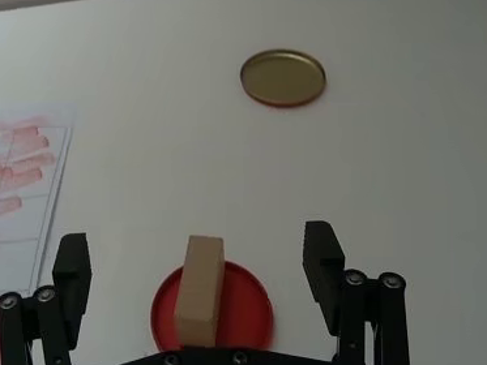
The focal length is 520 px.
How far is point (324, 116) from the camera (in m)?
0.375
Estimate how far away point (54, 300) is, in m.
0.149
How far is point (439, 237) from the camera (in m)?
0.298
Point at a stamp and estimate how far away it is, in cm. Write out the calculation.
Pixel: (200, 287)
Endpoints: (179, 288), (220, 293)
Apparent span = sqrt((220 - 179)^2 + (293 - 288)^2) = 41 px
True span: about 2.0 cm
Depth = focal length * true span / apparent span = 520 * 2.0 / 41 = 25.4 cm
